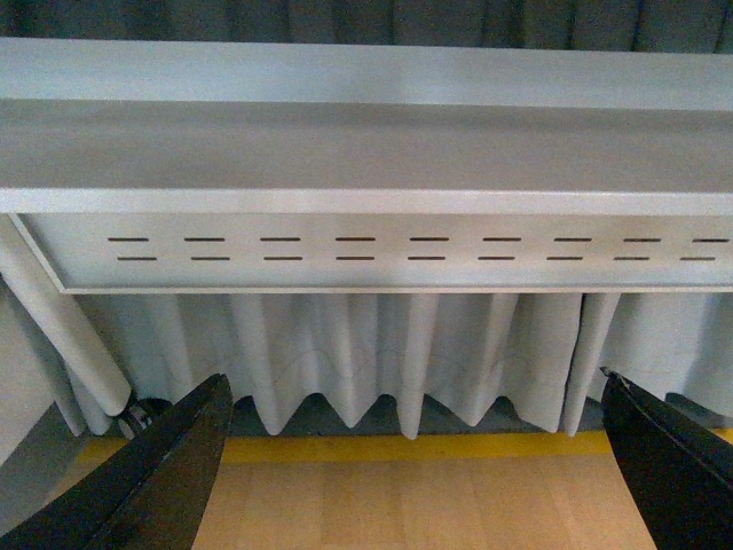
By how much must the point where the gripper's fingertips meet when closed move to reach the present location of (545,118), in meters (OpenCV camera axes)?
(0.190, -0.202, 0.403)

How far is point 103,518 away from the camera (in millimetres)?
61

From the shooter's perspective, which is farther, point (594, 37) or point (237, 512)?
point (237, 512)

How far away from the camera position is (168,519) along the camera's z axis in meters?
0.075

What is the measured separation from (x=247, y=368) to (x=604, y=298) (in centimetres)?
53.1

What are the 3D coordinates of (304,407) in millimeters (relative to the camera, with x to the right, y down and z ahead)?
(-107, 216, 787)

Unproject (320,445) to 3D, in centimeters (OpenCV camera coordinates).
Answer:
(-7.7, 27.4, 76.4)

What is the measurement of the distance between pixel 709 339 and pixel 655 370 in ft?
0.300

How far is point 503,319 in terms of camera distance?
2.239 ft

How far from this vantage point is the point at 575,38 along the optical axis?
52.5 cm

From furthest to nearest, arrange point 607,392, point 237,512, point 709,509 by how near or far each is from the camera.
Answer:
point 237,512, point 607,392, point 709,509

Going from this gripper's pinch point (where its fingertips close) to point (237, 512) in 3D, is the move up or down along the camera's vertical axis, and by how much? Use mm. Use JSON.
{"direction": "down", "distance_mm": 319}

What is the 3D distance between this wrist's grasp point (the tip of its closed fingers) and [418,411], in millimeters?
697

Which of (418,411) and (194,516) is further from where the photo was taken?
(418,411)

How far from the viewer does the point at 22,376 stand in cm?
61.9

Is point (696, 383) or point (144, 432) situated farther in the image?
point (696, 383)

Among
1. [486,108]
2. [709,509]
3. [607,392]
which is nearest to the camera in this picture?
[709,509]

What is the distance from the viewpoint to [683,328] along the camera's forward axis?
711 mm

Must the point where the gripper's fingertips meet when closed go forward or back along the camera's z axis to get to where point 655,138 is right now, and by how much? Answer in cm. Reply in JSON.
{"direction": "forward", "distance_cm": 37.6}

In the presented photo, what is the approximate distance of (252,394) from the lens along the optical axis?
2.437 feet

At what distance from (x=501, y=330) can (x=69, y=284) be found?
57.6cm

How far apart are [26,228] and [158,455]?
50.3 centimetres

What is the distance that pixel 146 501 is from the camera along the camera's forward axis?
0.223ft

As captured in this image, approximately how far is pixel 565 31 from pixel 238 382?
656 millimetres

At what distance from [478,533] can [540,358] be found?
10.78 inches

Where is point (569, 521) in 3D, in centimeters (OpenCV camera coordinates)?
(30.1, 35.5, 66.9)

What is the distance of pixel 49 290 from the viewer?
0.530 m
